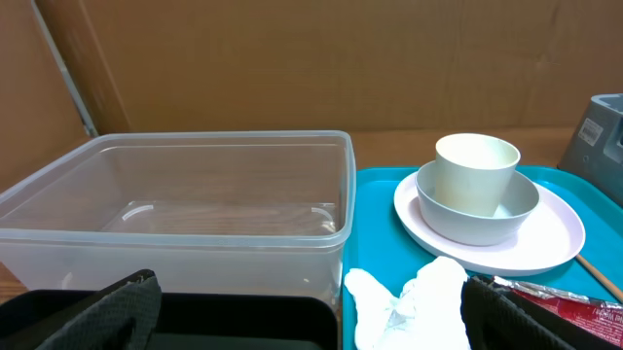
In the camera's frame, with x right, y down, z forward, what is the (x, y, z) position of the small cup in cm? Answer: (14.4, 1.3, 30.0)
